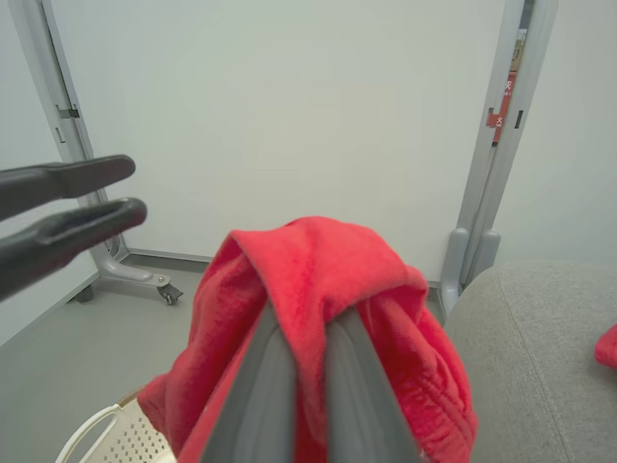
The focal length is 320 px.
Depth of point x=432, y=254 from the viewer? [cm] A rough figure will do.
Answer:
Around 78 cm
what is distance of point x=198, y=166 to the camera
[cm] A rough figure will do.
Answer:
Around 79 cm
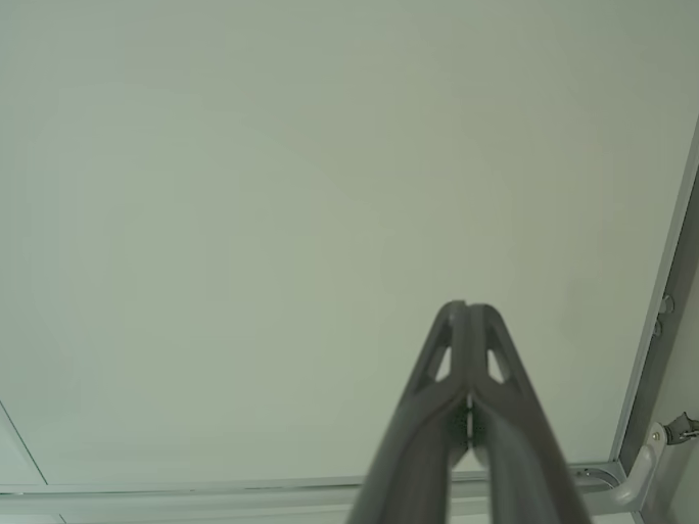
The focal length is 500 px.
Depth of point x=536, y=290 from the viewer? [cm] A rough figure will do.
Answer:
Around 79 cm
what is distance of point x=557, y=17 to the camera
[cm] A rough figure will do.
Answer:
Around 61 cm
